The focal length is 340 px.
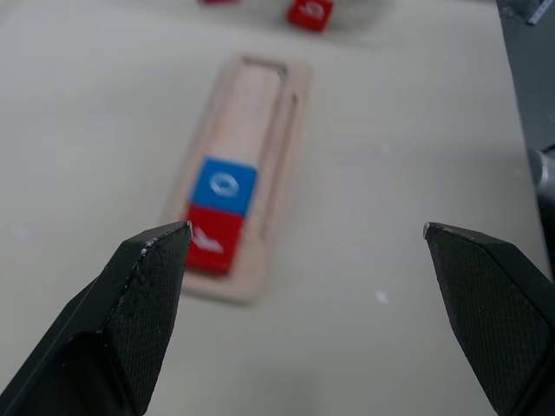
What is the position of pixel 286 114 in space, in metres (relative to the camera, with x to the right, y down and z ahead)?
(0.005, -0.058, 0.211)

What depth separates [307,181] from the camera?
195 millimetres

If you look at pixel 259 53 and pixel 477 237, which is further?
pixel 259 53

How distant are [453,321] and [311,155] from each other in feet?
0.43

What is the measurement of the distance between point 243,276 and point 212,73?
0.14 m

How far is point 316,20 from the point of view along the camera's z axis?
0.25 metres

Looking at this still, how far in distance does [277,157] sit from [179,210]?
6.2cm

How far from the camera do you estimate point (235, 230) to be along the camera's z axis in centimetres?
17.1

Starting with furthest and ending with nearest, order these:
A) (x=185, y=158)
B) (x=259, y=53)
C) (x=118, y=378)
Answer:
(x=259, y=53), (x=185, y=158), (x=118, y=378)

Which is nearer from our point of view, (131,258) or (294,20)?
(131,258)

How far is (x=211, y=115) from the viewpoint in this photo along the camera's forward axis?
206mm

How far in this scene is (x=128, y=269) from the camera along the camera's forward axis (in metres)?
0.07

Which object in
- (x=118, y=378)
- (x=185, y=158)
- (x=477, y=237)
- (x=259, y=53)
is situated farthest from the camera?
(x=259, y=53)

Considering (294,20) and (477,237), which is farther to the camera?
(294,20)

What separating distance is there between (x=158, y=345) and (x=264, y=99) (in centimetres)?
17.2

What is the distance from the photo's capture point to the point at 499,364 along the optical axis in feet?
0.22

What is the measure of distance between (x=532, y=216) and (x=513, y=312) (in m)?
0.17

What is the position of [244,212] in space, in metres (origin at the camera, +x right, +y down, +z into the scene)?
(-0.017, 0.002, 0.176)

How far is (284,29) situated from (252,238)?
16.5 centimetres

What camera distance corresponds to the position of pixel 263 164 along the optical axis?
19.3 cm

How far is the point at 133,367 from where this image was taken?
0.210ft

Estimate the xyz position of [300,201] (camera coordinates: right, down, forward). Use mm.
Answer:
(12, -4, 189)

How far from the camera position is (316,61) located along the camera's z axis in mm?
237
